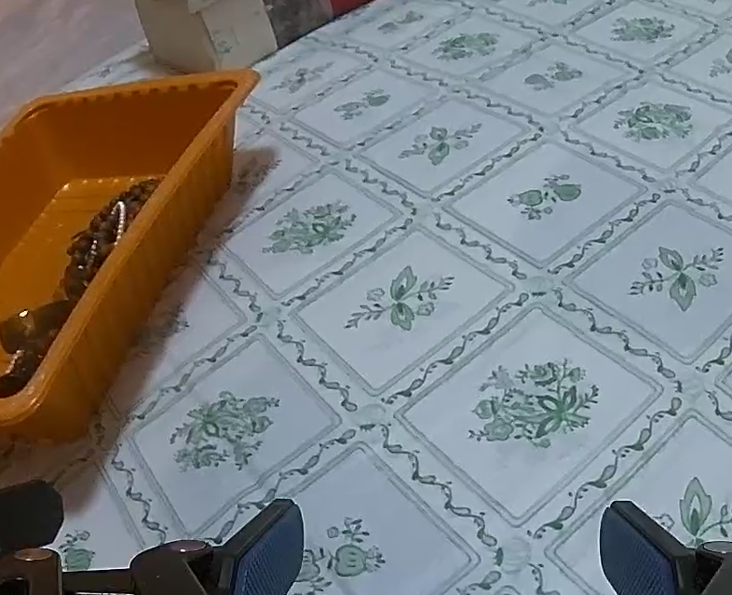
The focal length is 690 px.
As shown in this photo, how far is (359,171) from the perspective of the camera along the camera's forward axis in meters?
0.416

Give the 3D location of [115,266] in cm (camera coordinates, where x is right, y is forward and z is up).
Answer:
(-11.7, 30.9, 1.5)

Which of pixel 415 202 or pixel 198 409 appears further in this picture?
pixel 415 202

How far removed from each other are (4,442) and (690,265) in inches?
14.22

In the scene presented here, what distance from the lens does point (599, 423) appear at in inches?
10.14

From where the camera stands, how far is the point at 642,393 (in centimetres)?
26.1

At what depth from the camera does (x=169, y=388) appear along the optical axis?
12.98 inches

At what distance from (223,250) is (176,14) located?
0.290 meters

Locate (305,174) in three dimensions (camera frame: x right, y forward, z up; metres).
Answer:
(-0.038, 0.430, 0.076)

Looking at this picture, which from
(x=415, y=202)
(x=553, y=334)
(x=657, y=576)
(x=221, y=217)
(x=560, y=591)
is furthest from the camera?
(x=221, y=217)

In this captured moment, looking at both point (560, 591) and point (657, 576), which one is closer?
point (657, 576)

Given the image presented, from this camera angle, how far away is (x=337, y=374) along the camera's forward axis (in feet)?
1.011

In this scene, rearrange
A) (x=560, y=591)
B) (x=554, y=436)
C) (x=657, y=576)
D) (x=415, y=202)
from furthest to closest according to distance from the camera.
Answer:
(x=415, y=202)
(x=554, y=436)
(x=560, y=591)
(x=657, y=576)

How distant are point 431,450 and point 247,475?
78mm

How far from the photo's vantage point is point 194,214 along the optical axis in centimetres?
40.2

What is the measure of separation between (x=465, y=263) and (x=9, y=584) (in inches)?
11.13

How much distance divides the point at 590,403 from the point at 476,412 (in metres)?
0.046

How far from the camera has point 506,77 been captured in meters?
0.456

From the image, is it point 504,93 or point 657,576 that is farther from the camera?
point 504,93

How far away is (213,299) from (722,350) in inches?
9.92

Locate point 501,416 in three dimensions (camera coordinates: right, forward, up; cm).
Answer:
(5.4, 27.1, -4.7)

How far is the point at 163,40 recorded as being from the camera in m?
0.622

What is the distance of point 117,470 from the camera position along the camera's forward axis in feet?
0.994
